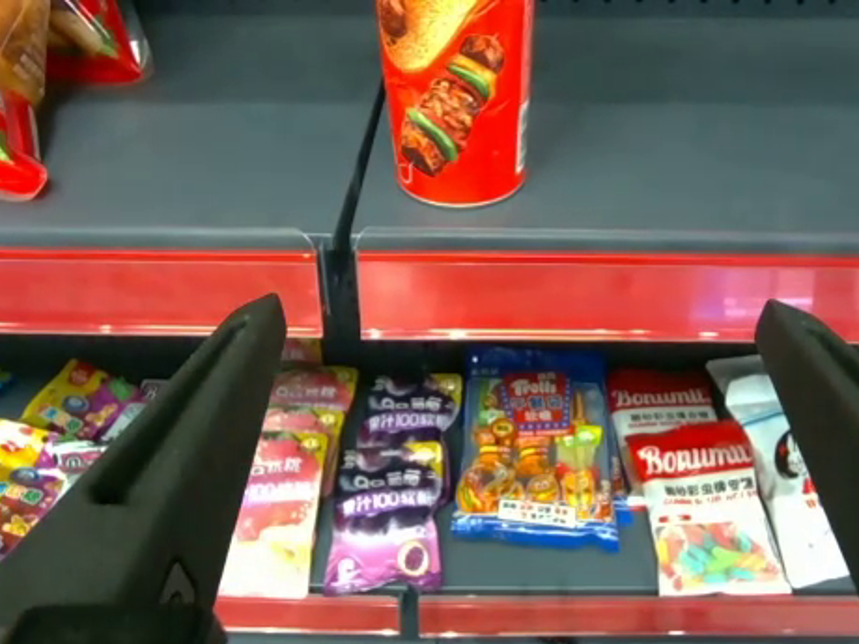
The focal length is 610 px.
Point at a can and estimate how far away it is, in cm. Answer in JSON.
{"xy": [452, 40], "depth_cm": 23.8}
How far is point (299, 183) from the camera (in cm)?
30.6
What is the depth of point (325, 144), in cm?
33.3
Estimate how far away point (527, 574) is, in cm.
58.0
